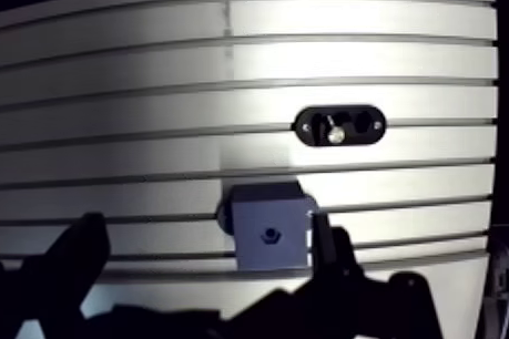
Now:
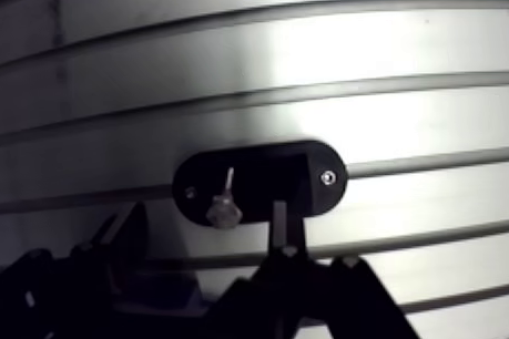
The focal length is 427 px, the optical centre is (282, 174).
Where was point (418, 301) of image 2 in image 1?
[417, 201]
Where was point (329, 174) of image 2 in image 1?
[377, 123]
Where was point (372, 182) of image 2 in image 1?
[397, 130]
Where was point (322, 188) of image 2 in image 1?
[372, 130]
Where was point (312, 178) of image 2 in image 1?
[368, 125]
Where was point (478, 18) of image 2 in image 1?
[457, 49]
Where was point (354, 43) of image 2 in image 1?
[394, 58]
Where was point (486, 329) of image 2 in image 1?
[454, 223]
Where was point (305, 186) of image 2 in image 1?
[367, 128]
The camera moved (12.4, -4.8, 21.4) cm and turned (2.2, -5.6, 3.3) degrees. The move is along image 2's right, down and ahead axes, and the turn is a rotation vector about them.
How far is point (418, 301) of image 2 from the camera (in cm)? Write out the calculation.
Same point in image 1: (417, 201)
Lens distortion: too large to triangulate
Depth by eye: about 27.7 cm
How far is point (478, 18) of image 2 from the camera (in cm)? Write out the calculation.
Same point in image 1: (457, 49)
Lens distortion: too large to triangulate
Depth by eye: about 23.4 cm
